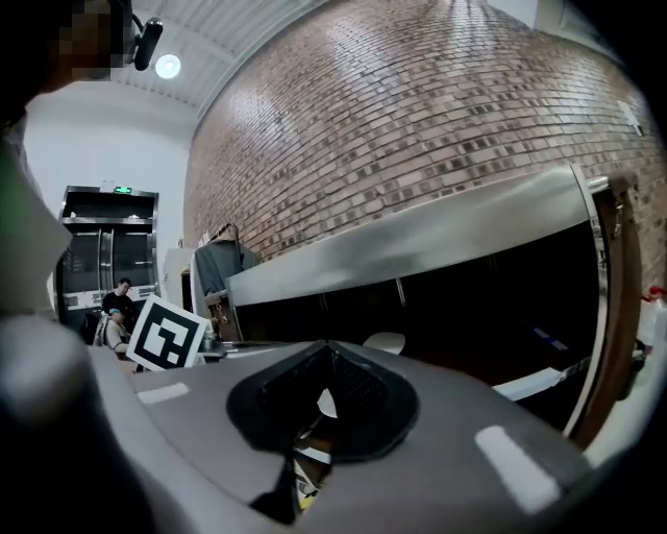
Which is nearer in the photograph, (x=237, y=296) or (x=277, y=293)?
(x=277, y=293)

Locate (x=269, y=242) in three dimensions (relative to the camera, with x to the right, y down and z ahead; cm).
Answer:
(-42.1, -14.7, 104.9)

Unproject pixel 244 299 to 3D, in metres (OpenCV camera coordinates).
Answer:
(-0.208, 0.088, 0.350)

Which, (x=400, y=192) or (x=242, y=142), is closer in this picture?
(x=400, y=192)

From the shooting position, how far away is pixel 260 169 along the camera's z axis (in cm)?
108.2

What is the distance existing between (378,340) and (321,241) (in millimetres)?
366

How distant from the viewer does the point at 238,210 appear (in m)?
1.246

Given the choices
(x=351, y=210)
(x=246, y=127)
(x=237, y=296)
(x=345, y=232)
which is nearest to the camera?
(x=345, y=232)

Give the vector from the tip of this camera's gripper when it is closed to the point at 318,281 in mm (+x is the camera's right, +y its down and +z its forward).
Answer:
(-11, -26, 136)

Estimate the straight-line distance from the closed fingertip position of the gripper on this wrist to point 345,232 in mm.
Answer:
150

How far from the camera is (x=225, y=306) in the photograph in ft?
1.419

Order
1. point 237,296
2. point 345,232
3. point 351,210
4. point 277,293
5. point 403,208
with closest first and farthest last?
point 345,232 < point 277,293 < point 237,296 < point 403,208 < point 351,210

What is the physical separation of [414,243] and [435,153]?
682mm

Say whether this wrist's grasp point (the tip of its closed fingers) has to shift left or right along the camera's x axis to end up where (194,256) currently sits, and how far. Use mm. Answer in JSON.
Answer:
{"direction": "left", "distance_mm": 752}

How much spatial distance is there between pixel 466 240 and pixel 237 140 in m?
2.086

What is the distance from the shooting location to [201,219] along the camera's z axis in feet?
5.779

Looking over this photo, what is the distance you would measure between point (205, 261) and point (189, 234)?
2.235 meters

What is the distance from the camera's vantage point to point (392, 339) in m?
0.416

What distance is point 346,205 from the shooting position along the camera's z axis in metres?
0.757

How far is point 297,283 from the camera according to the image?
0.862ft

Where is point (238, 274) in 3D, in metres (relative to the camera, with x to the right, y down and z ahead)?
(-0.226, 0.028, 0.355)

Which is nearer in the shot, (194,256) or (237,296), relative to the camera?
(237,296)

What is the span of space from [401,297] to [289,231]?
28.89 inches

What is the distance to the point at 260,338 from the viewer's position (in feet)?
1.369

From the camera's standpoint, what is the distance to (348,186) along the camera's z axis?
0.744 metres

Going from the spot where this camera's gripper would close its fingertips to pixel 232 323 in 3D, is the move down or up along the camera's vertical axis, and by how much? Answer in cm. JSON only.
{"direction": "down", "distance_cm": 14.0}

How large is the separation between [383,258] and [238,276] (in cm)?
33.7
